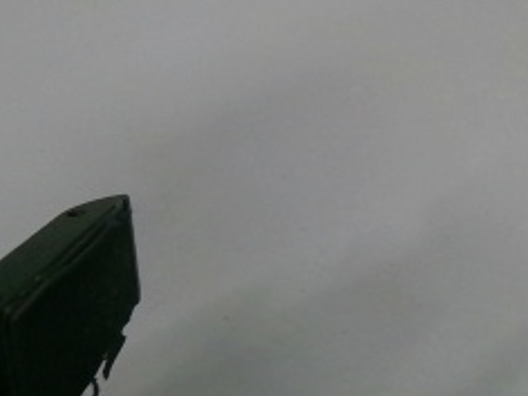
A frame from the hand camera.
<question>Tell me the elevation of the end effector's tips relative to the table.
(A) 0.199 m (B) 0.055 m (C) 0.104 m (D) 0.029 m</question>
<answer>(D)</answer>
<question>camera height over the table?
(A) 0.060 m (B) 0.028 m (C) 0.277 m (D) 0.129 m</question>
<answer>(D)</answer>
